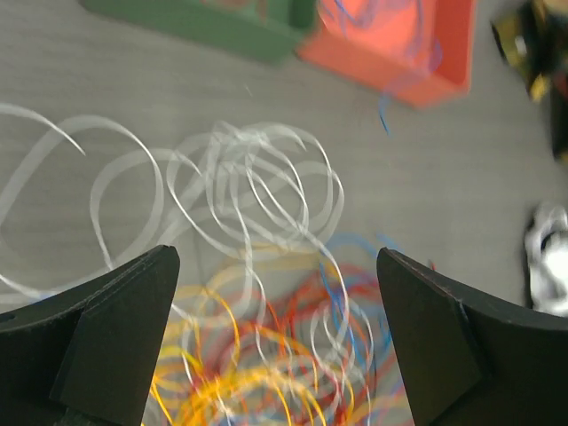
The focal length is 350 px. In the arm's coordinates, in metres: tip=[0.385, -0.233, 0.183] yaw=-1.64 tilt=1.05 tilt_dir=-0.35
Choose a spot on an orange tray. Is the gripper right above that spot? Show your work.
Orange tray: at (369, 55)
Where the gripper would land: (197, 255)
Offset right in the picture ≈ 0.139 m
Offset up in the picture ≈ 0.181 m
Picture right, in the arm's axes = (cos(yaw), sin(yaw)) = (cos(-1.64), sin(-1.64)) = (-0.069, -0.998)
Picture up, in the arm's axes = (-sin(yaw), cos(yaw)) = (0.998, -0.069)
Move = offset right * picture right + offset up * picture up = 0.139 * (-0.069, -0.998) + 0.181 * (0.998, -0.069) = (0.171, -0.151) m
Target = tip + move = (0.385, -0.233) + (0.171, -0.151) = (0.556, -0.384) m
Distance to move = sqrt(0.171^2 + (-0.151)^2) = 0.228 m
Lined up (within 0.02 m)? 0.228 >= 0.02, so no
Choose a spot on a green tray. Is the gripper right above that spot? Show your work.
Green tray: at (263, 30)
Where the gripper would land: (197, 255)
Offset right in the picture ≈ 0.035 m
Offset up in the picture ≈ 0.178 m
Picture right, in the arm's axes = (cos(yaw), sin(yaw)) = (cos(-1.64), sin(-1.64)) = (-0.069, -0.998)
Picture up, in the arm's axes = (-sin(yaw), cos(yaw)) = (0.998, -0.069)
Move = offset right * picture right + offset up * picture up = 0.035 * (-0.069, -0.998) + 0.178 * (0.998, -0.069) = (0.175, -0.047) m
Target = tip + move = (0.385, -0.233) + (0.175, -0.047) = (0.560, -0.280) m
Distance to move = sqrt(0.175^2 + (-0.047)^2) = 0.181 m
Lined up (within 0.02 m)? 0.181 >= 0.02, so no
